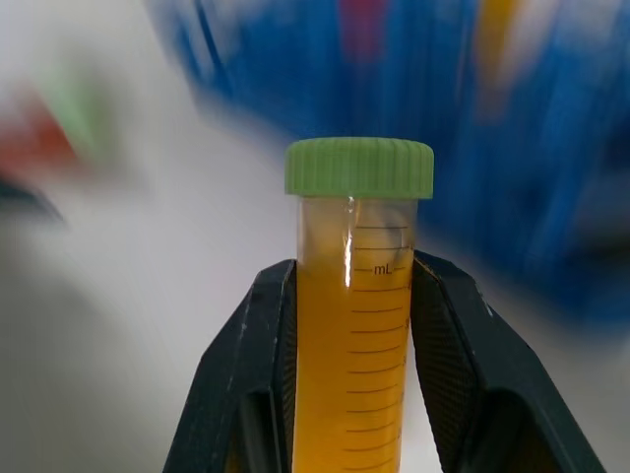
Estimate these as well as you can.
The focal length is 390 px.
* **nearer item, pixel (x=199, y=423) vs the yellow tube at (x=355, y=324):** pixel (x=199, y=423)
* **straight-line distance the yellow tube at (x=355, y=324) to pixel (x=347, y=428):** 2.6cm
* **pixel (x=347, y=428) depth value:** 9.0cm
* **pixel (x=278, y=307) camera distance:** 7.4cm
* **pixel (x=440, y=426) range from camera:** 7.3cm
